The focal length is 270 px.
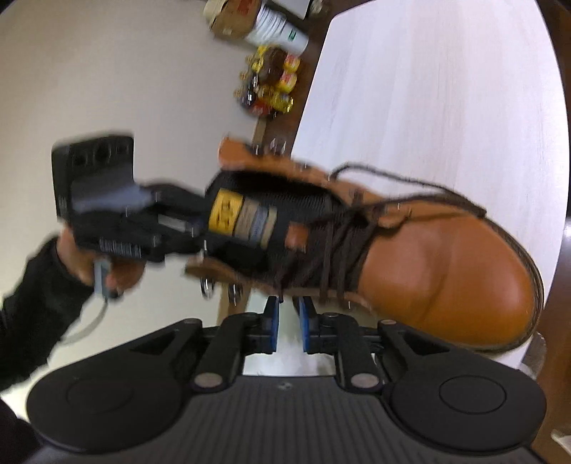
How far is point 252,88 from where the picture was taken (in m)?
1.489

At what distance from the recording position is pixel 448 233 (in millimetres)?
155

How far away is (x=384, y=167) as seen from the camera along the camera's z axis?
0.266 metres

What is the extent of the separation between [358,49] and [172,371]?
1.422 feet

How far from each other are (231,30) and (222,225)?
5.939ft

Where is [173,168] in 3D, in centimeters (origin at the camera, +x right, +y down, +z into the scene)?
(-69.2, -44.3, 145.9)

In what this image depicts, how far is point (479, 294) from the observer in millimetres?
134

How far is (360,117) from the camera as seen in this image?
300 millimetres

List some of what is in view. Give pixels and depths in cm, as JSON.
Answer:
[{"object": "white table", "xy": [428, 89], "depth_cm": 22.5}, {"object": "tan leather boot", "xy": [446, 271], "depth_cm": 15.2}, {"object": "paper cup", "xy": [283, 34], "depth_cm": 142.2}]

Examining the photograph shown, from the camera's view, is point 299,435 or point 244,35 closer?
point 299,435

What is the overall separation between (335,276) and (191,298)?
1665 millimetres

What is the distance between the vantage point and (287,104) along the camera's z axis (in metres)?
1.549

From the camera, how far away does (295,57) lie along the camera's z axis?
148.6cm

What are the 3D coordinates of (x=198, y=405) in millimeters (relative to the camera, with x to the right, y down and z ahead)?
(-18, 33, 45)

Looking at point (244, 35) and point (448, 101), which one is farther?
point (244, 35)

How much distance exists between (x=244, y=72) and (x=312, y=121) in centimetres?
155.4

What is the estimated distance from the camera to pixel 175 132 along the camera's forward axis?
1422mm

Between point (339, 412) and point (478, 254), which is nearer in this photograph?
point (339, 412)
